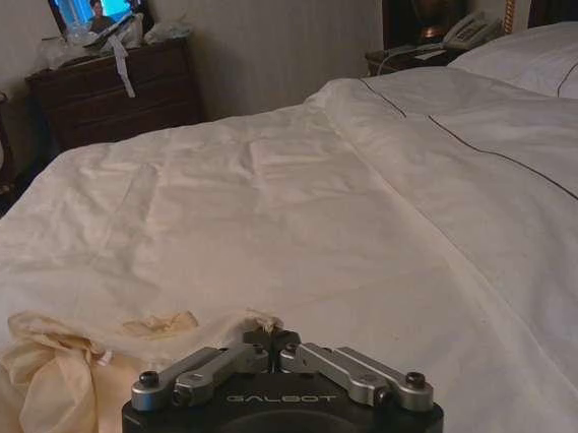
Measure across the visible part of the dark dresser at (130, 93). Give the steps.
Real size ≈ 114.6 cm
Opposite edges: (45, 115), (195, 78)
Apparent size = sqrt((195 - 45)^2 + (115 - 78)^2) = 154 px
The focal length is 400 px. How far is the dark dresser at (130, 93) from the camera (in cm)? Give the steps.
Depth = focal length * real size / apparent size = 400 * 114.6 / 154 = 297.7 cm
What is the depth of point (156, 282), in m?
0.72
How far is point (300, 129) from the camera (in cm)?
131.6
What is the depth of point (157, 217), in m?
0.94
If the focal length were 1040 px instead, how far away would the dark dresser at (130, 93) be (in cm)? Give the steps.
Depth = focal length * real size / apparent size = 1040 * 114.6 / 154 = 773.9 cm
